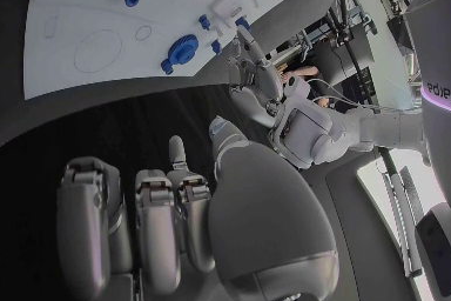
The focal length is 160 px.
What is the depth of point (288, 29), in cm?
52.0
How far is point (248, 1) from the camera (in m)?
0.233
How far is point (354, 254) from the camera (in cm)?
107.4
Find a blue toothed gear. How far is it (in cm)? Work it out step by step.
Position in the image: (182, 52)
Opposite edges: (162, 66), (197, 40)
Size in the image = sqrt((197 - 162)^2 + (66 - 40)^2) = 44 px
Physical size ≈ 7.5 cm
Distance = focal length * physical size / size in the image = 160 * 7.5 / 44 = 27.3 cm
